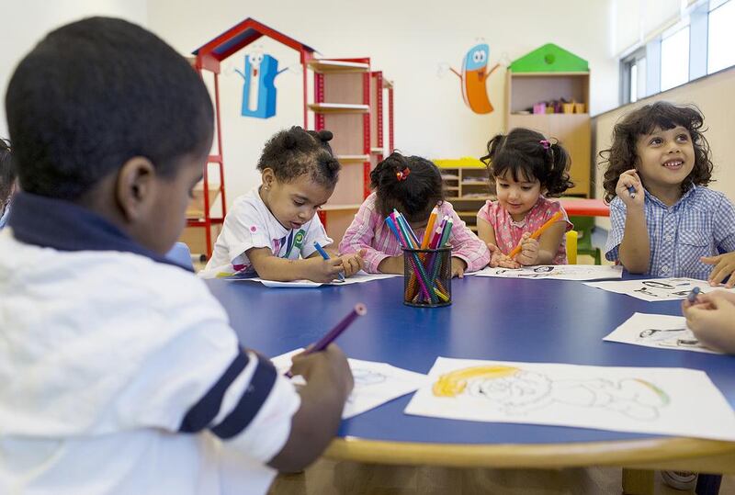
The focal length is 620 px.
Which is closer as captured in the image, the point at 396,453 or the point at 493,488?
the point at 396,453

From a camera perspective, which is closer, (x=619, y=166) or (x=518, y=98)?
(x=619, y=166)

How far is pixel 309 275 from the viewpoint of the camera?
4.33 feet

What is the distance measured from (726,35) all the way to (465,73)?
109 inches

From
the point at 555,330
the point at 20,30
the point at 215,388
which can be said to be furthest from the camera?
the point at 20,30

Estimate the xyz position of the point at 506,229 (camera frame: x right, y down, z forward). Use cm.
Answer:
(44, -6, 195)

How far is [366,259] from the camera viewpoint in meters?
1.54

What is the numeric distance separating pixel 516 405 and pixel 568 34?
19.7 feet

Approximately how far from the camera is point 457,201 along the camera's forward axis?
5648 mm

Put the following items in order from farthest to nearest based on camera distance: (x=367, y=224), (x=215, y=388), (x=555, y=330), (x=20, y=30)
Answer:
(x=20, y=30) → (x=367, y=224) → (x=555, y=330) → (x=215, y=388)

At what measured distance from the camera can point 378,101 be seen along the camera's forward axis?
195 inches

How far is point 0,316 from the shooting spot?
0.48 metres

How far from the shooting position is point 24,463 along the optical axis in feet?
1.55

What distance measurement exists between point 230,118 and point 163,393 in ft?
20.4

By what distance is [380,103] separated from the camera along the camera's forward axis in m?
4.97

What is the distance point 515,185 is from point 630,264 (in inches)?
19.0

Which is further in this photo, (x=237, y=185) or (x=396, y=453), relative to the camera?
(x=237, y=185)

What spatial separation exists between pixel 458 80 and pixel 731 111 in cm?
371

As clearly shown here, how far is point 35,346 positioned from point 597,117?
5756 mm

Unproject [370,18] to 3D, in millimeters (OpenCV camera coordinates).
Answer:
(32, -2256, 6160)

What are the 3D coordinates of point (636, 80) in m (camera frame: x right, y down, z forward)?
(2.44, -1.52, 5.68)

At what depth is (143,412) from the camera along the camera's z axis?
0.45 meters

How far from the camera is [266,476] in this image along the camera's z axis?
550mm
